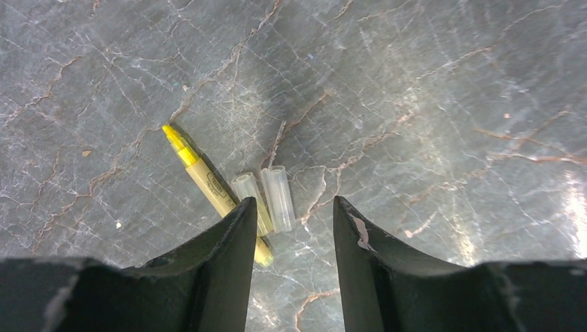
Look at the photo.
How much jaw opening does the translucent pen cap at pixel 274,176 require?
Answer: ~1.4 cm
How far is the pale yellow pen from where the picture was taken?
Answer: ~16.9 cm
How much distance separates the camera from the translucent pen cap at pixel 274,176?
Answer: ~17.2 cm
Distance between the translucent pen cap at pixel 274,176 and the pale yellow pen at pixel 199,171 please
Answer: ~4.3 cm
